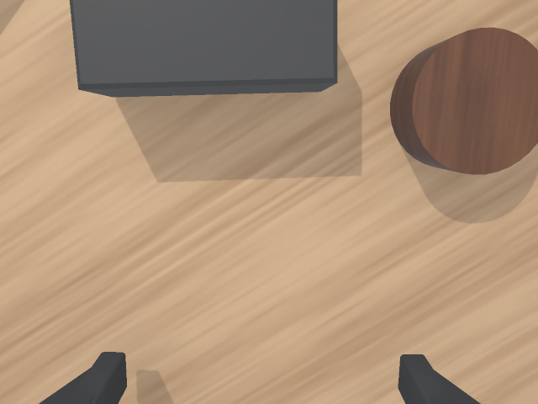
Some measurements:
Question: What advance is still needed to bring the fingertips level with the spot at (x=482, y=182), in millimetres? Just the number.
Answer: 21

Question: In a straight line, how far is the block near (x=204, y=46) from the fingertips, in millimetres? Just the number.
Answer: 102

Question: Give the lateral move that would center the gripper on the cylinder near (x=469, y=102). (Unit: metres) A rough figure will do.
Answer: right 0.06

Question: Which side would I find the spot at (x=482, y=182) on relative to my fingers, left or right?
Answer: right

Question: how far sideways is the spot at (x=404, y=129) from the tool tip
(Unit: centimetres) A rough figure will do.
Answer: right 5

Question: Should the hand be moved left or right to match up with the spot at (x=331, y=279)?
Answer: right

